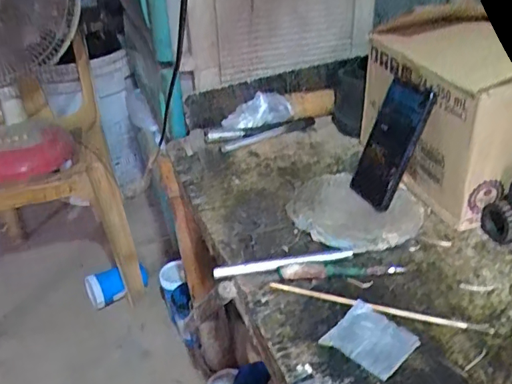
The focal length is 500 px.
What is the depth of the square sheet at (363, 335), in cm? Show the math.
Opposite edges: (339, 321), (402, 364)
True size across the view ≈ 7.3 cm
Size in the image = √((402 - 339)² + (364 - 321)²) = 76 px
Distance = focal length × true size / size in the image = 500 × 7.3 / 76 = 48.0 cm
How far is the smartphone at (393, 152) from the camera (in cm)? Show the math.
Opposite edges: (415, 86), (366, 200)
True size across the view ≈ 16.2 cm
Size in the image = √((415 - 366)² + (200 - 86)²) = 124 px
Distance = focal length × true size / size in the image = 500 × 16.2 / 124 = 65.3 cm
